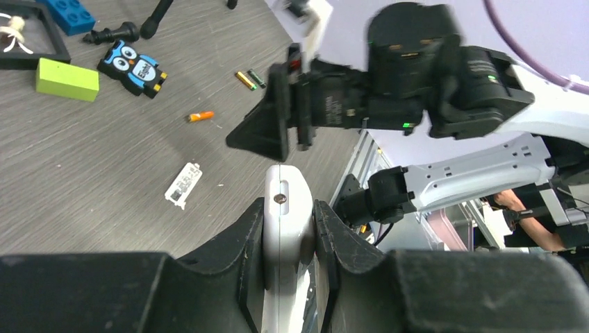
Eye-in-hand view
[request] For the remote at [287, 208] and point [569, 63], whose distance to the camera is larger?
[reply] point [569, 63]
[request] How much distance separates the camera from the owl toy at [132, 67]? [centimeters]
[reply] 36.8 cm
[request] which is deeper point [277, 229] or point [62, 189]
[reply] point [62, 189]
